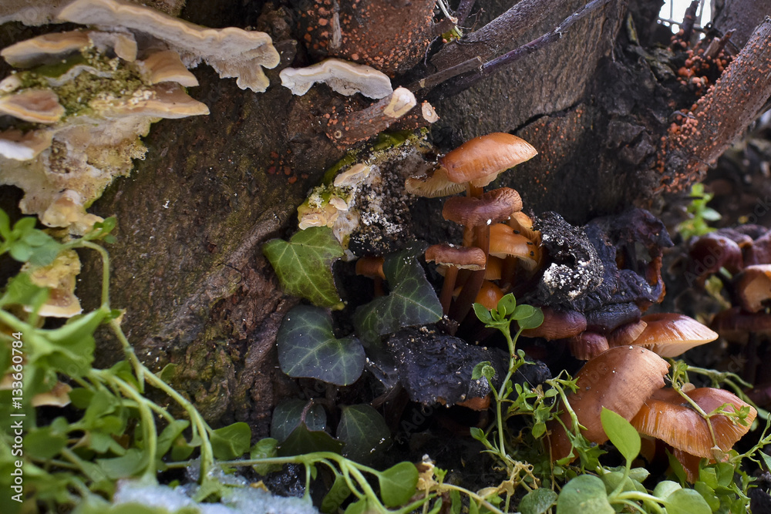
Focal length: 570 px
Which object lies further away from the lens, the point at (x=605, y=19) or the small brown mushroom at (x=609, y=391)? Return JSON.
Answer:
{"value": "point at (x=605, y=19)"}
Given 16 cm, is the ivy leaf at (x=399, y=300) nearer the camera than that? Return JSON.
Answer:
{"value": false}
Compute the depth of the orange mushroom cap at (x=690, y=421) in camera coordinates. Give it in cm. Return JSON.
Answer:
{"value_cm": 21.1}
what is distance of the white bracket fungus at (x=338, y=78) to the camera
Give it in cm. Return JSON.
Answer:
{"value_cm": 20.5}
